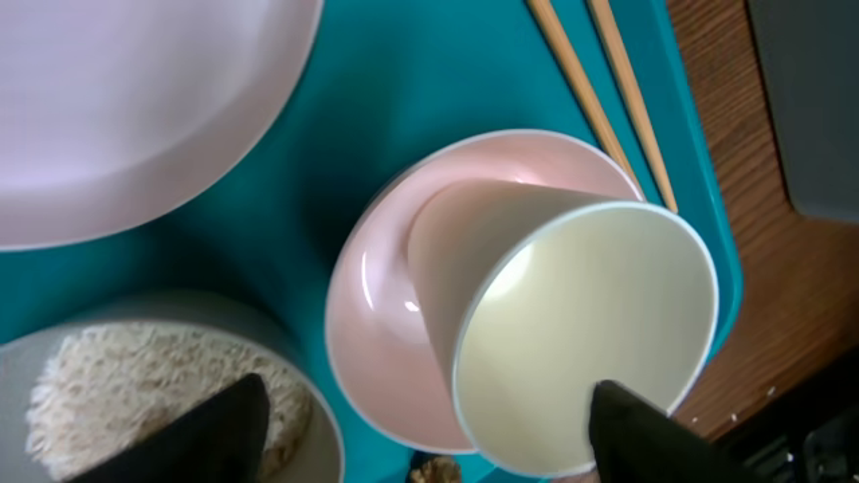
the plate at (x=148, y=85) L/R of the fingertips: Left
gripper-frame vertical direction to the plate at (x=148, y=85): Up
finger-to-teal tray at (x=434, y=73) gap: 0.118 metres
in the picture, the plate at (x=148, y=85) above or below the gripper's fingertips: Above
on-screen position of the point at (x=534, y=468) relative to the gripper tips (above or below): Below
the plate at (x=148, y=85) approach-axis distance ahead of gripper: 0.073 metres
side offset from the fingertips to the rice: Left: 0.107 metres
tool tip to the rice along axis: 0.048 metres
